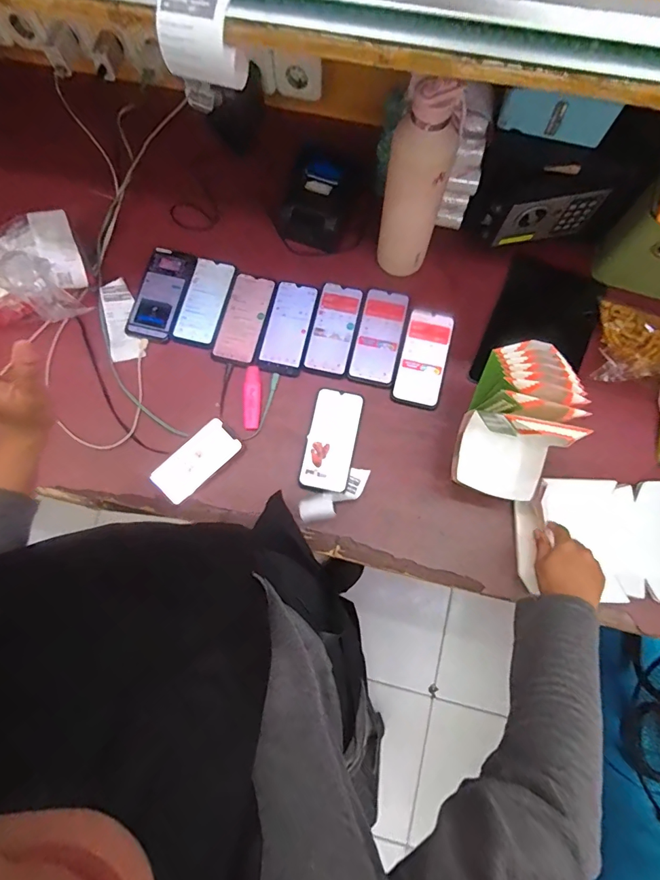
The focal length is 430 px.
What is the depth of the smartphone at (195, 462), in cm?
70.6
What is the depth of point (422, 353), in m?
0.720
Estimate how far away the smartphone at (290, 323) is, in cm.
74.6
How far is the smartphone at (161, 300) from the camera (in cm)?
75.4
